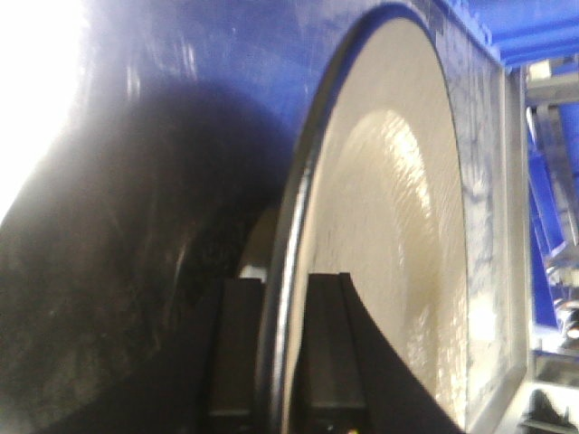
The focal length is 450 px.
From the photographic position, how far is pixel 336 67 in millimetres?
103

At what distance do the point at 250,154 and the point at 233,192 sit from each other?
17mm

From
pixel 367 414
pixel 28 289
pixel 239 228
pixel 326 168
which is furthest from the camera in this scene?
pixel 239 228

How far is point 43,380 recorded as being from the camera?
13.0 cm

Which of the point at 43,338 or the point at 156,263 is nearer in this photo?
the point at 43,338

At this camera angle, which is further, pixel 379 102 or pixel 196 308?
pixel 379 102

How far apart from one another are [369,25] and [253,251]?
0.390ft

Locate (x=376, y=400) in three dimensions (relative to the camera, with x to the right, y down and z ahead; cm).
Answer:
(1.5, 3.1, 6.9)

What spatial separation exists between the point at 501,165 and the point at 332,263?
0.640 meters

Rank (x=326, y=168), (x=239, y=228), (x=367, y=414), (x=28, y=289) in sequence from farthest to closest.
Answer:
(x=239, y=228) → (x=28, y=289) → (x=326, y=168) → (x=367, y=414)

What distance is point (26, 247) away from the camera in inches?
4.99

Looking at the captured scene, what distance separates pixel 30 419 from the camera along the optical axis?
0.123 m

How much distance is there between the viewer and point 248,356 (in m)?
0.082

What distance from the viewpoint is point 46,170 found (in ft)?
0.438

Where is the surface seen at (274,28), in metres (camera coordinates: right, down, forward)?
(-0.002, -0.081, 0.211)

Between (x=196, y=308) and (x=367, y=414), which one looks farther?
(x=196, y=308)

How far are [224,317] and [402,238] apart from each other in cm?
14.1

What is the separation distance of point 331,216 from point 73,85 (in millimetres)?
92

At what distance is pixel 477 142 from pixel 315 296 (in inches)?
22.02

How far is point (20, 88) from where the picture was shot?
0.129 meters

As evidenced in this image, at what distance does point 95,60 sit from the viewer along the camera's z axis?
0.140m

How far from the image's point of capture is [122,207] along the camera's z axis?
14.2 cm

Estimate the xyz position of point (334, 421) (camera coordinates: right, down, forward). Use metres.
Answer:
(0.009, 0.035, 0.071)
